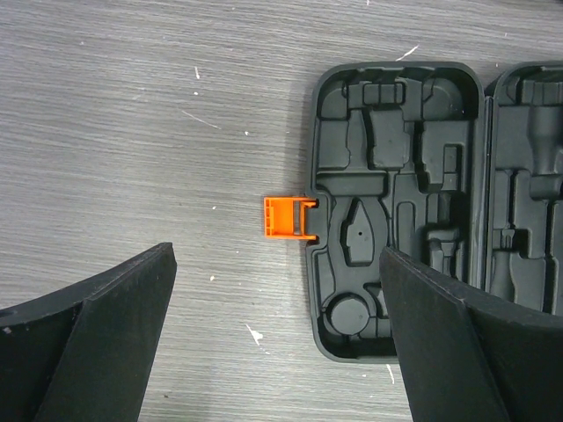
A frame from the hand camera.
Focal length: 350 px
Straight-line distance, the case @ <396, 202> to point <147, 38>: 26.0 cm.
By my estimate, the case @ <396, 202> is 30.7 cm from the camera.
The range from the camera to point <147, 38> is 29.5 cm.
Point <449, 187> lies at roughly 29.6 cm from the camera.
